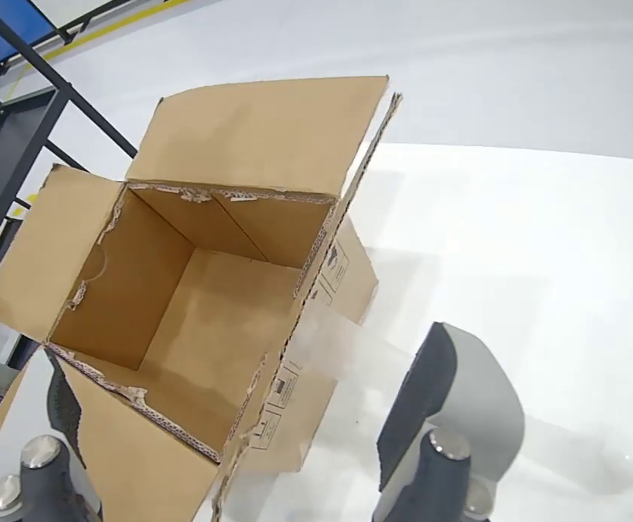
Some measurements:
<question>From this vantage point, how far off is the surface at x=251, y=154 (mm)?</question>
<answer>around 370 mm</answer>
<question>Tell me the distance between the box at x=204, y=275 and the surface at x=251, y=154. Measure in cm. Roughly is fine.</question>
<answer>around 23 cm</answer>
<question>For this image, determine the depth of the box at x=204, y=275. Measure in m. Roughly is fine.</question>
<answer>around 0.54 m</answer>
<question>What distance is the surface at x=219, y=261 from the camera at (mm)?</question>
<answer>around 538 mm</answer>
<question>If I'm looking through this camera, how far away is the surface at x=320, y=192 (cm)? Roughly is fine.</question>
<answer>around 32 cm</answer>
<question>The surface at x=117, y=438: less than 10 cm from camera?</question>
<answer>no</answer>
